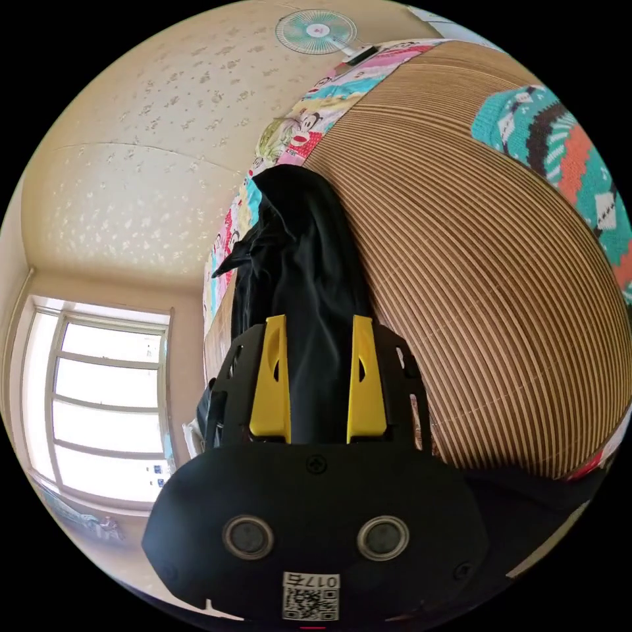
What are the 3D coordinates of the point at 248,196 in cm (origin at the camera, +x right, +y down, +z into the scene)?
(-37.1, -70.4, 84.1)

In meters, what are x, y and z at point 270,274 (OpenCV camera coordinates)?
(-0.106, -0.115, 0.417)

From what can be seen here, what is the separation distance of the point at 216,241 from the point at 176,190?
0.547 meters

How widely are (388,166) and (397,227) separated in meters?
0.131

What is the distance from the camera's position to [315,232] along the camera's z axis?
32.9 centimetres

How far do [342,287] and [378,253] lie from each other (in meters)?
0.073

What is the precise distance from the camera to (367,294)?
25.5 centimetres

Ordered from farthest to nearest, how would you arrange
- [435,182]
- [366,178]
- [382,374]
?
[366,178] > [435,182] > [382,374]

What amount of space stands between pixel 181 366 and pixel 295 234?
1.700 meters

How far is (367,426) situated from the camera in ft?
0.198

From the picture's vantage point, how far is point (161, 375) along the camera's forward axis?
135.8 cm

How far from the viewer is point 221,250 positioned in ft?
3.639

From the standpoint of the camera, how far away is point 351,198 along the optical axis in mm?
290

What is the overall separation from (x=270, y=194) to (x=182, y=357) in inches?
67.38

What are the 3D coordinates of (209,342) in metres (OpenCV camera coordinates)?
(-0.666, 0.123, 1.045)

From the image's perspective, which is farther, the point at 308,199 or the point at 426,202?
the point at 308,199

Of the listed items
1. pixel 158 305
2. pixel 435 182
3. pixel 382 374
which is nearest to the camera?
pixel 382 374

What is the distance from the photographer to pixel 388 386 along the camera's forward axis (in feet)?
0.241

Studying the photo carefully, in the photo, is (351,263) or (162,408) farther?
(162,408)

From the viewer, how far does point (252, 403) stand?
0.068 meters

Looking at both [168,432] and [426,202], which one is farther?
[168,432]

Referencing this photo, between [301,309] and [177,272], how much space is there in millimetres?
1876

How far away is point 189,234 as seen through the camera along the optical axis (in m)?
1.243
